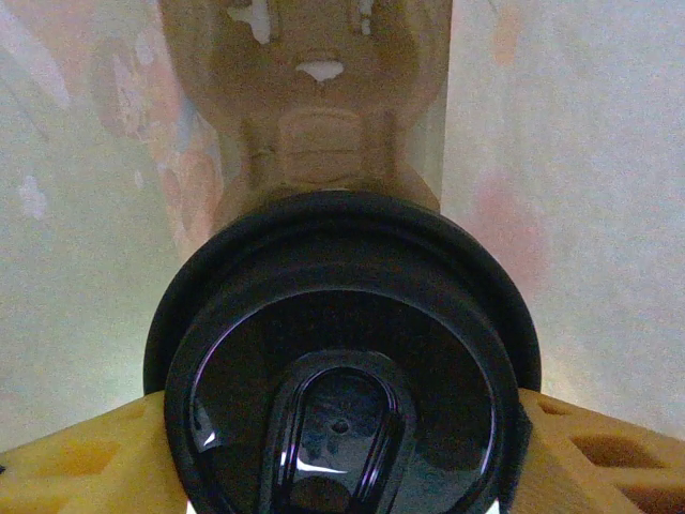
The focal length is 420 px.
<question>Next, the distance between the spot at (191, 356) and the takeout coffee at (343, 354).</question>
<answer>That's roughly 2.7 centimetres.</answer>
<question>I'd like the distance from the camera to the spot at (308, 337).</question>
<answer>Estimated at 7.5 centimetres.</answer>
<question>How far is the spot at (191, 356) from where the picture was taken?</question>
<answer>It's roughly 7.5 centimetres from the lens.</answer>
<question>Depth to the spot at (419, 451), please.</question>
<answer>8.1 centimetres from the camera.</answer>
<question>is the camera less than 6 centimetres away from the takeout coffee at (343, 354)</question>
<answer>no</answer>
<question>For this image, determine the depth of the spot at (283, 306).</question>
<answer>Looks like 7.3 centimetres.</answer>
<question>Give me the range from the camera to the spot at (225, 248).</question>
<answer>About 8.6 centimetres from the camera.</answer>
